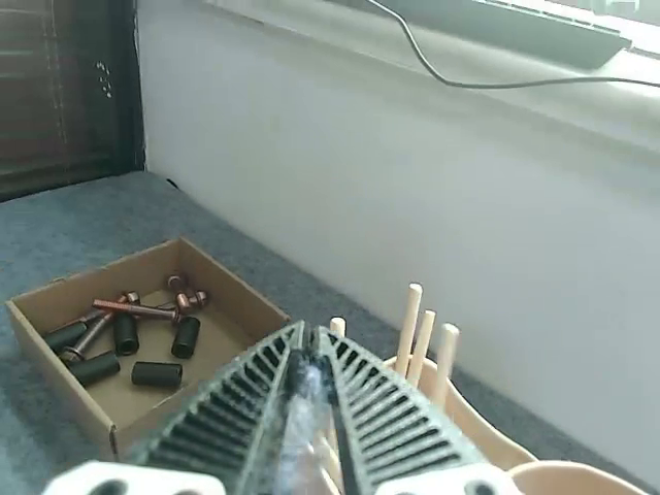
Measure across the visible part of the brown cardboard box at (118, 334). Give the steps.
True span ≈ 15.8 cm
Edge pixels: (53, 389), (211, 259)
Apparent span = sqrt((211 - 53)^2 + (389 - 259)^2) = 205 px
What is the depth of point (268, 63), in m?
0.461
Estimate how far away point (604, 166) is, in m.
0.309
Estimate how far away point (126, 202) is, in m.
0.581
